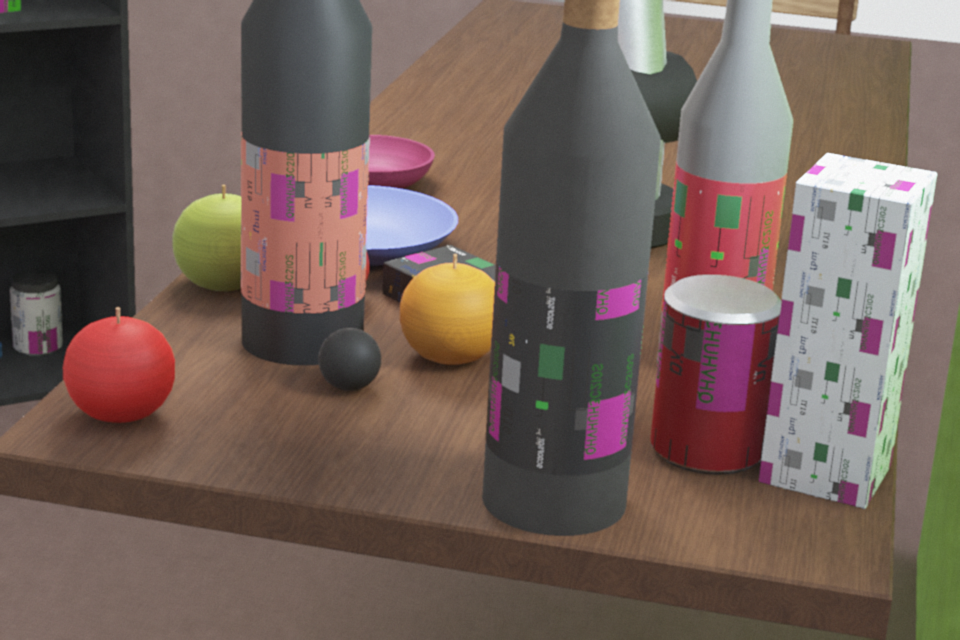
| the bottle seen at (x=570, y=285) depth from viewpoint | 98.5 cm |
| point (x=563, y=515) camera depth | 104.0 cm |
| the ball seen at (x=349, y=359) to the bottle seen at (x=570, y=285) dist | 25.0 cm |
